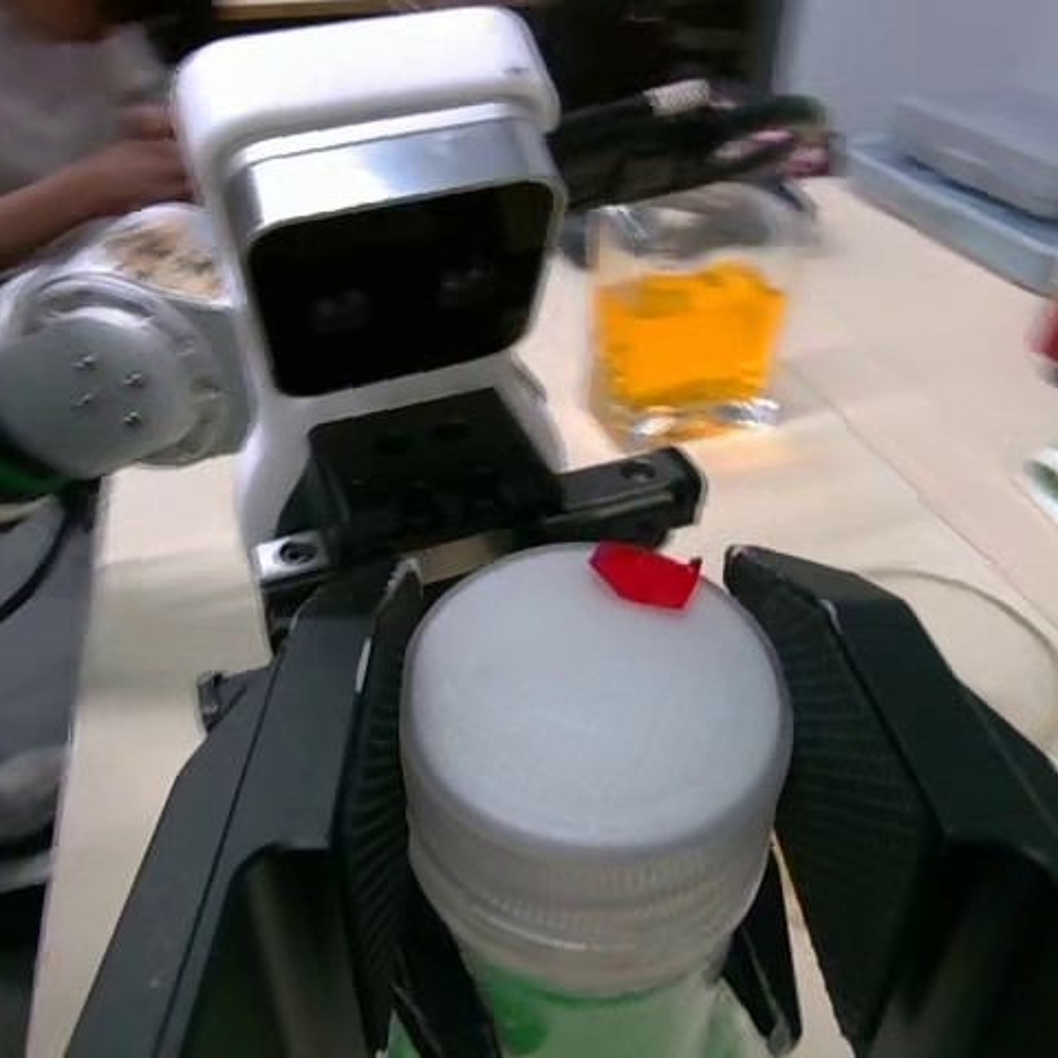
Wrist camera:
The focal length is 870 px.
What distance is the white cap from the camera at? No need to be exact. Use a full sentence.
Along the camera's viewing axis, the white cap is 3 in out.
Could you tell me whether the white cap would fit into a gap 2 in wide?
Yep.
